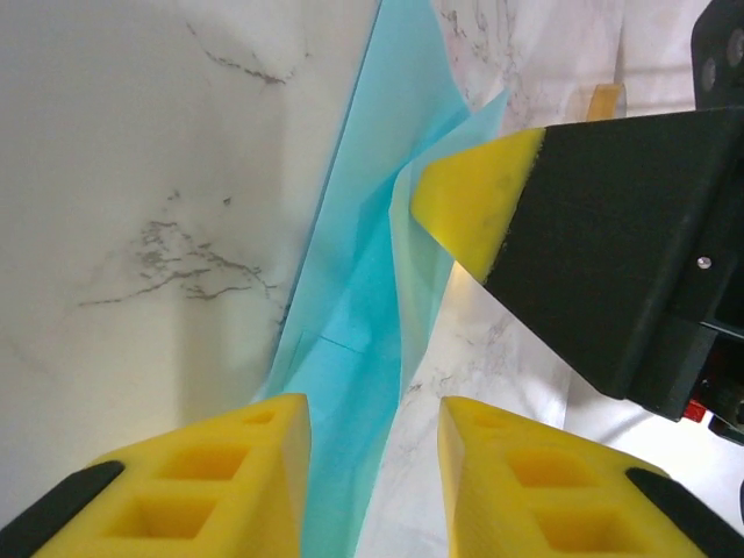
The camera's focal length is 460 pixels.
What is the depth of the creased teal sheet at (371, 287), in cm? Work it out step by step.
Real span ≈ 14.1 cm
Edges: (308, 495), (443, 51)
Span in pixels = √((443 - 308)² + (495 - 51)²) = 464 px
Distance from the camera = focal length · real span / span in pixels = 460 · 14.1 / 464 = 14.0 cm
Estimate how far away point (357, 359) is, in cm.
12.9
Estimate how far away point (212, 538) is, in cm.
4.9
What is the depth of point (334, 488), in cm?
12.3
